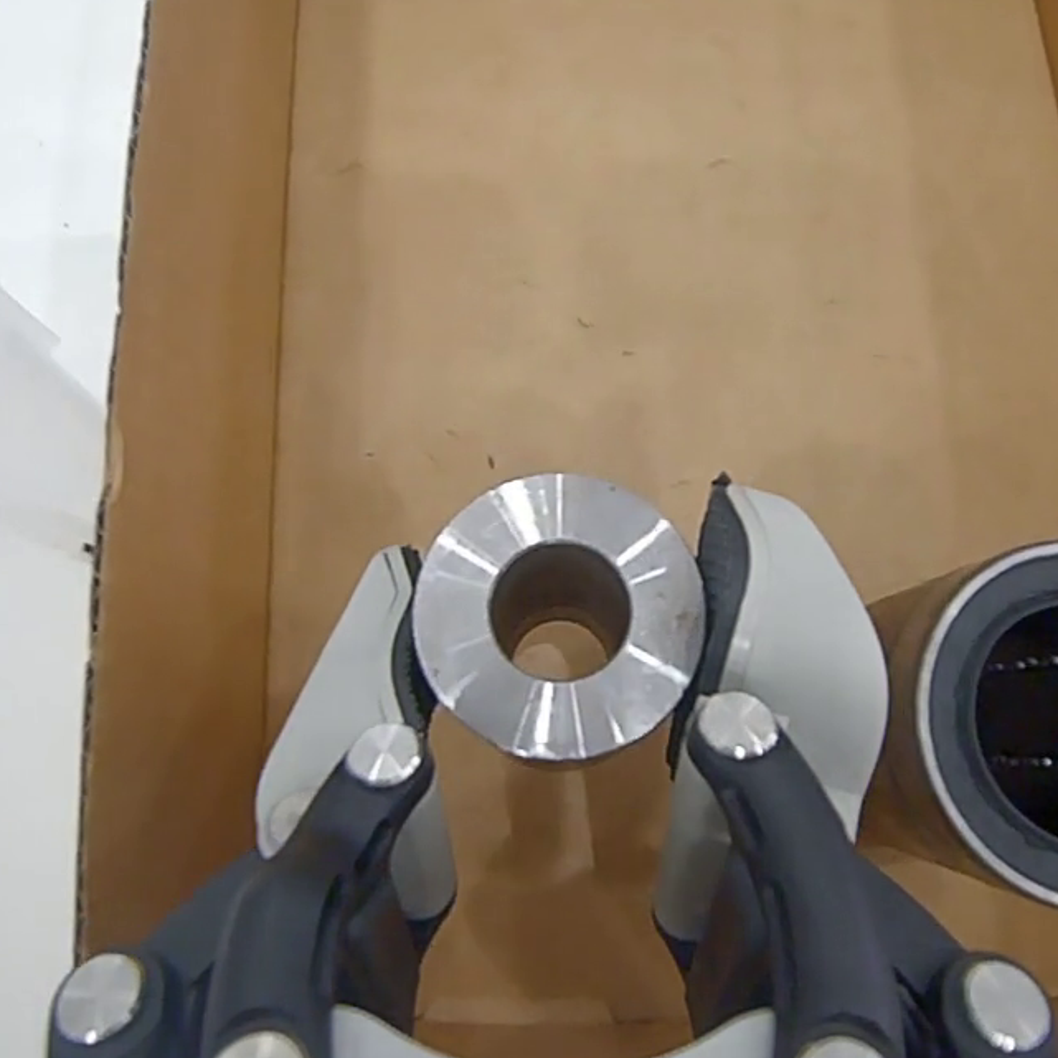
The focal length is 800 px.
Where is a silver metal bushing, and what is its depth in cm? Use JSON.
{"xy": [641, 618], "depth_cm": 10.9}
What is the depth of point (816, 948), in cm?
6.8
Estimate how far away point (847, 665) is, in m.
0.100
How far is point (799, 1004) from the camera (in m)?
0.064
